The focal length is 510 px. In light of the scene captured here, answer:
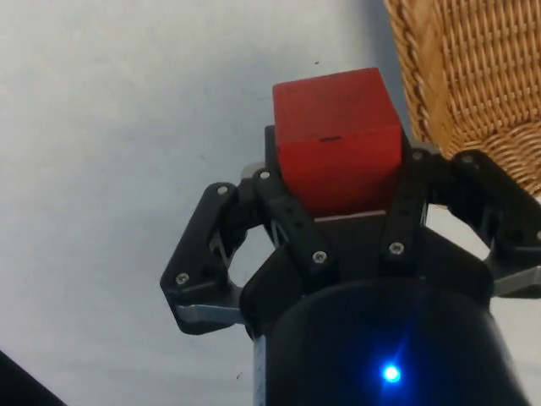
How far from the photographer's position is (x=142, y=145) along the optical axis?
417mm

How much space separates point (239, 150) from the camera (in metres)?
0.421

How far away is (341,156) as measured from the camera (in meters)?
0.172

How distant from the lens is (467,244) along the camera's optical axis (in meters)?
0.492

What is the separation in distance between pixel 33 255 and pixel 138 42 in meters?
0.247

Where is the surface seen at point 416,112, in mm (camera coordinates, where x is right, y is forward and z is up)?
(92, 331, 64)

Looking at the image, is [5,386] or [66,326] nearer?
[66,326]

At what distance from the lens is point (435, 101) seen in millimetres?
348

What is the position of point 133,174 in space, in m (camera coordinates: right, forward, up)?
(-0.118, 0.435, 0.032)

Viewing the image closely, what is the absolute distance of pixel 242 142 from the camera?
0.416 metres

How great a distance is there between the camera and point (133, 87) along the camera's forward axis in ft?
1.263

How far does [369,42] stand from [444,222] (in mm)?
191

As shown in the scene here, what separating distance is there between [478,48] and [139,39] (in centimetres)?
23.4

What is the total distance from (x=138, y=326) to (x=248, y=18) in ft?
1.172

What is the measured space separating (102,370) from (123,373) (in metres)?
0.025

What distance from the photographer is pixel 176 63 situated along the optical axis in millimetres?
373

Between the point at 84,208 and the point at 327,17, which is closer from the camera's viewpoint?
the point at 327,17

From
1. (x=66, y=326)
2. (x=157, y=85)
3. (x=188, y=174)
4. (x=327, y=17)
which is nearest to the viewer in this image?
(x=327, y=17)

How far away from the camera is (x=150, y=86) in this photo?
0.385m

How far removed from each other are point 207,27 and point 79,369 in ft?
1.459

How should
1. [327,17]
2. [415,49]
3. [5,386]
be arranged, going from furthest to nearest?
[5,386] > [327,17] > [415,49]

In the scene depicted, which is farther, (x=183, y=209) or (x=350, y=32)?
(x=183, y=209)

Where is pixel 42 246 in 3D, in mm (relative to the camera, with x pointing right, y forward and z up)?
(-216, 487, -32)
